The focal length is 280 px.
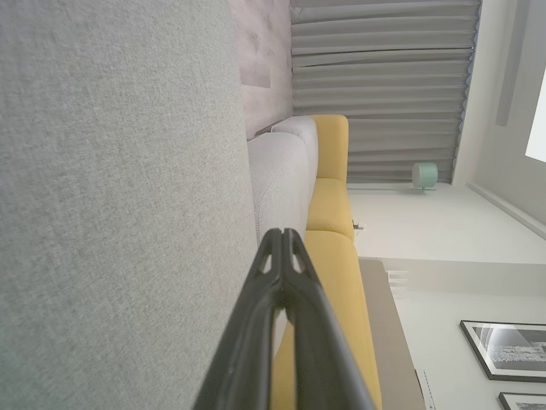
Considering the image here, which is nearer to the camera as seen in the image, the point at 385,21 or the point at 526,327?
the point at 526,327

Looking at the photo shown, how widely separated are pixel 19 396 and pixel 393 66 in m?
3.878

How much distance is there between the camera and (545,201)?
228.7 cm

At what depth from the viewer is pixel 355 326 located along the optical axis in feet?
3.352

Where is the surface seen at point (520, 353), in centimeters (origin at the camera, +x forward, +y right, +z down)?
(141.2, 138.1, 82.7)

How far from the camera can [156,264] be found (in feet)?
0.601

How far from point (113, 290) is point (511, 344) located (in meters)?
2.114

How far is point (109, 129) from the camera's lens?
0.150 metres

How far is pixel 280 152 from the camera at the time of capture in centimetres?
106.7

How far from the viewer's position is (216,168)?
0.927ft

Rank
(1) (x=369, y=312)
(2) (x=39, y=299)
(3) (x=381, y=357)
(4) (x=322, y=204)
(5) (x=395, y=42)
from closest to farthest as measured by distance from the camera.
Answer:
(2) (x=39, y=299) < (3) (x=381, y=357) < (1) (x=369, y=312) < (4) (x=322, y=204) < (5) (x=395, y=42)

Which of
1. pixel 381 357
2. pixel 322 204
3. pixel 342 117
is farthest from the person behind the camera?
pixel 342 117

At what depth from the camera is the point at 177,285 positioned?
0.207 m

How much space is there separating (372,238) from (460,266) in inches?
25.62

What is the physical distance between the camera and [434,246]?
2.096 m

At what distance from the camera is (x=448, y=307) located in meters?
1.836

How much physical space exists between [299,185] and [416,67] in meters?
2.985

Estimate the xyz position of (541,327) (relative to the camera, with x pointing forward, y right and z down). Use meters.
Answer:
(1.559, 1.661, 0.756)

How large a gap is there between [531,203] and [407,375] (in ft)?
7.841

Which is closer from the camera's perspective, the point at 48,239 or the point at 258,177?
the point at 48,239

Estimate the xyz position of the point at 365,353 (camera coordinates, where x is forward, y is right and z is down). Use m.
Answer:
(0.922, 0.322, 0.514)

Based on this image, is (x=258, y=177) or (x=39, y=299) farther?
(x=258, y=177)

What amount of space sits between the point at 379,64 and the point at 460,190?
1815mm
